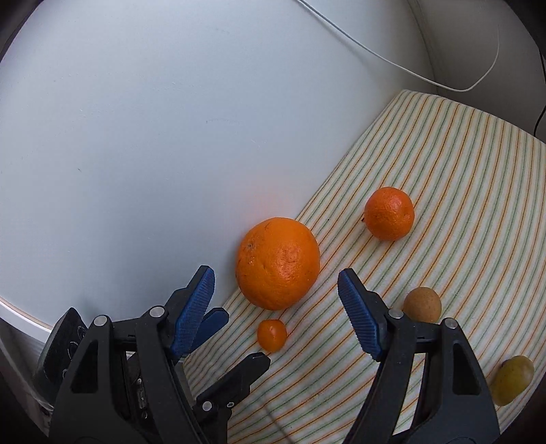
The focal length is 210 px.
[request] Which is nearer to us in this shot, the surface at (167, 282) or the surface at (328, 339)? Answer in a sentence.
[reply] The closer one is the surface at (328, 339).
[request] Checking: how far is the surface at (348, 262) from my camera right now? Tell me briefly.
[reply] Approximately 14.6cm.
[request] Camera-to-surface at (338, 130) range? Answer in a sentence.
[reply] That's 17.3cm.
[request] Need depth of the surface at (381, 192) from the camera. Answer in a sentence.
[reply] That's 12.2cm.
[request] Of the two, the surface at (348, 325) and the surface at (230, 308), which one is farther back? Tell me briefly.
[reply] the surface at (230, 308)
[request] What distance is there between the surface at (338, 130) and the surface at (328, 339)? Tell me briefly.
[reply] About 17.1cm apart.
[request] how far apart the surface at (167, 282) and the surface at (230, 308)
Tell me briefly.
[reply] About 6.9cm, straight-line.
